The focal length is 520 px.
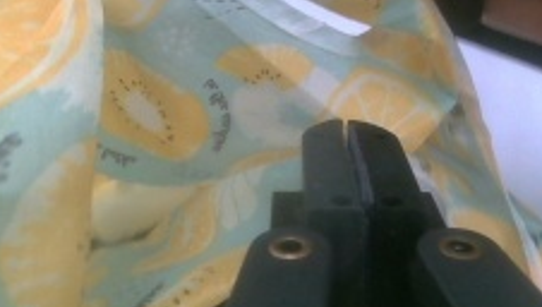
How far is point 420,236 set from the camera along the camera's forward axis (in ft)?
0.27

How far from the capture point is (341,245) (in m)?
0.08

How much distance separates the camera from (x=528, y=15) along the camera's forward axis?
19.4 cm

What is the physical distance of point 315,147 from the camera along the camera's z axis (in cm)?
11.1

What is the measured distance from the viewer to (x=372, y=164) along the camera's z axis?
0.315 feet

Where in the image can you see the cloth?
(147, 106)

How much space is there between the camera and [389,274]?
0.271 ft

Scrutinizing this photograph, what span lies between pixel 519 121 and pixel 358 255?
37.5cm

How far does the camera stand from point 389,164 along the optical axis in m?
0.10

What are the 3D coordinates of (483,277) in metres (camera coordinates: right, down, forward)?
(0.027, 0.016, 0.066)

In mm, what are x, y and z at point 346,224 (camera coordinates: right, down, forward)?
(12, 11, 81)

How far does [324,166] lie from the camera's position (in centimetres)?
9.7
